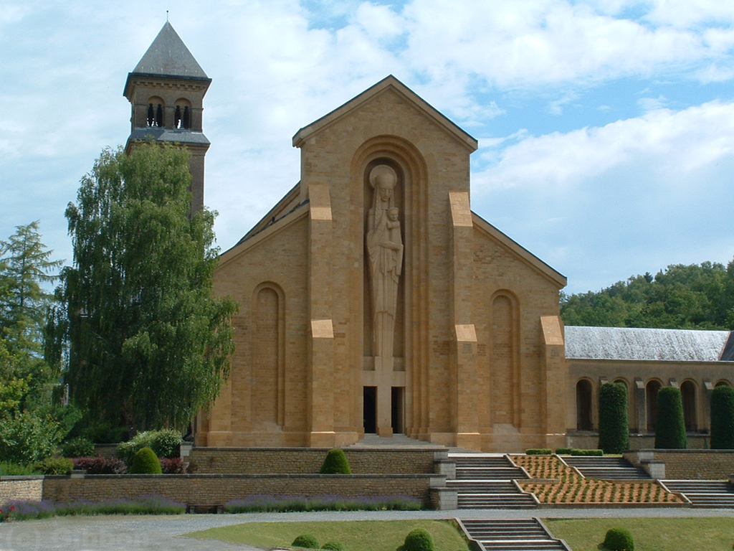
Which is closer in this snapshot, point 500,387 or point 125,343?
point 125,343

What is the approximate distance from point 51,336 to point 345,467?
1251 centimetres

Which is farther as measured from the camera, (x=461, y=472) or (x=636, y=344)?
(x=636, y=344)

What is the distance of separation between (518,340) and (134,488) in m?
19.1

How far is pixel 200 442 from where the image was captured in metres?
37.6

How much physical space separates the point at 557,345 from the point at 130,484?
66.2 feet

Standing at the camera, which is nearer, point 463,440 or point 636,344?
point 463,440

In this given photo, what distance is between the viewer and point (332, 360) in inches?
1502

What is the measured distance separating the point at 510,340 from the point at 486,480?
9628mm

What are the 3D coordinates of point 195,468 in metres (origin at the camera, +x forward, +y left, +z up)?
(32.38, 5.90, -6.64)

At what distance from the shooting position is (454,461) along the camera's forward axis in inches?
1304

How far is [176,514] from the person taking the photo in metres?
28.1

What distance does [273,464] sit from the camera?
3256 cm

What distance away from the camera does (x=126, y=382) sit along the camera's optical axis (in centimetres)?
3544

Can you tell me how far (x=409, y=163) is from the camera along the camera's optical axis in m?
42.1

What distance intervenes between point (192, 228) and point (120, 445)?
9.46m

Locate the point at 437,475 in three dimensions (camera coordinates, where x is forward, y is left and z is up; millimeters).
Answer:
(30891, -2316, -6548)

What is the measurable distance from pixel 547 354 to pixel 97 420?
1898 cm

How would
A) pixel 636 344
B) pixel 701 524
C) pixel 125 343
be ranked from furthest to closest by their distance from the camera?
1. pixel 636 344
2. pixel 125 343
3. pixel 701 524

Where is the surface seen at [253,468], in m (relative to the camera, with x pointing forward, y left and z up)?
(32.47, 3.92, -6.64)

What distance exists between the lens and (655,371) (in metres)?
51.0

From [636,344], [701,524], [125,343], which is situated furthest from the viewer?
[636,344]

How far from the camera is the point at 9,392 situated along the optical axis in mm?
38312
